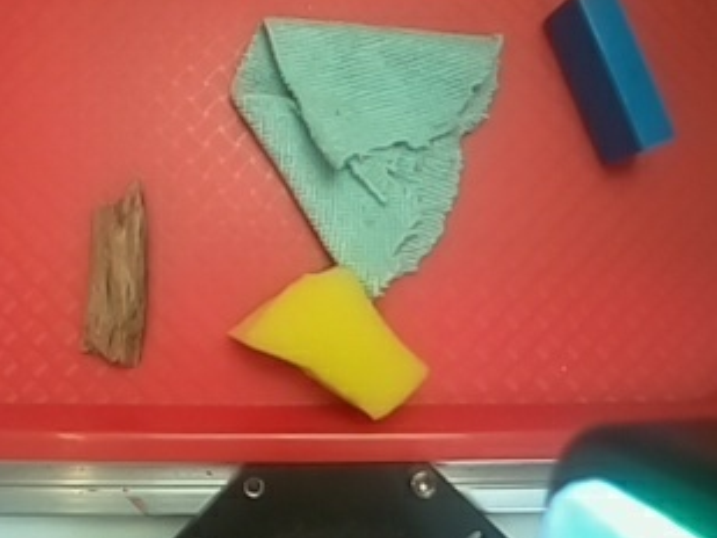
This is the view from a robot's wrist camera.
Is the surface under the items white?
No, it's red.
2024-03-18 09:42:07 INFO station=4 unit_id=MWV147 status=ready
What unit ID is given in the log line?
MWV147
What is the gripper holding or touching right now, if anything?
It doesn't appear to be holding or touching any of the items.
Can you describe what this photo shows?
Several small items lie on a red, textured surface: a folded green cloth, a rough piece of brown wood, a yellow piece that looks like foam, and a blue block. Below the red surface's edge there is a metal strip, a black part with screws, and a blurry dark object with a glowing teal area.
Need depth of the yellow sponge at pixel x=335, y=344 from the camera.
25.4 centimetres
